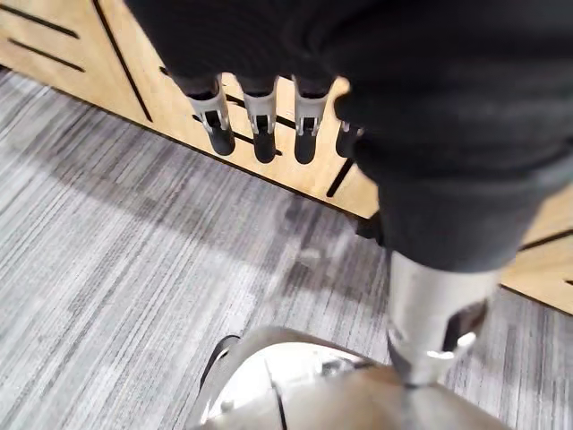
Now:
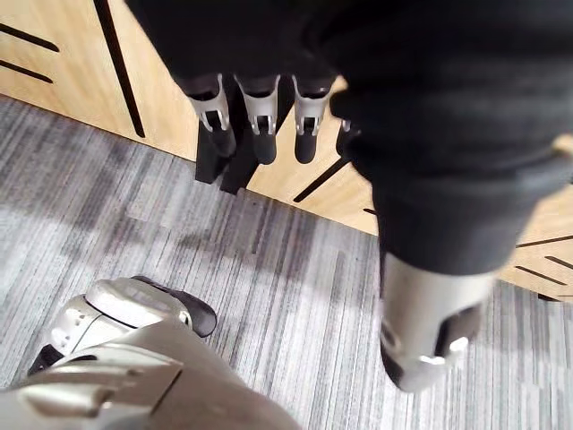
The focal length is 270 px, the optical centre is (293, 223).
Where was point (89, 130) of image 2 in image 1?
[277, 188]
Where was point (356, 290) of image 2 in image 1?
[532, 372]
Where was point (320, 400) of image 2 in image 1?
out of view
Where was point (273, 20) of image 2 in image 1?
on the gripper
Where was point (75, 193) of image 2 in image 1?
[265, 240]
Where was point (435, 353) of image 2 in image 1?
on the gripper
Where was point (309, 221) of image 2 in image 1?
hidden
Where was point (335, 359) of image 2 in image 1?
out of view
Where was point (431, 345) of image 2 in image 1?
on the gripper
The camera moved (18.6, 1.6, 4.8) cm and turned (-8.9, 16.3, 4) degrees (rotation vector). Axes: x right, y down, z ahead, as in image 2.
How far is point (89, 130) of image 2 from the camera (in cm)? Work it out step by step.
Match in image 1: (277, 188)
Lens distortion: small
With the camera's turn undone = (277, 188) rotated by (8.9, -16.3, -4) degrees = (190, 144)
Shift in x = 190 − 89 = 101 px
Pixels from centre = 190 − 293 = -103 px
Depth = (focal length × move right − pixels from centre × move ahead) ÷ shift = (270 × 18.6 − (-103) × 4.8) ÷ 101 = (5022 − (-494.4)) ÷ 101 = 5516.4 ÷ 101 = 54.6 cm
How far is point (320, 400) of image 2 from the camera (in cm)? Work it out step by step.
Match in image 1: out of view, so can't triangulate
Depth ≈ 61.0 cm
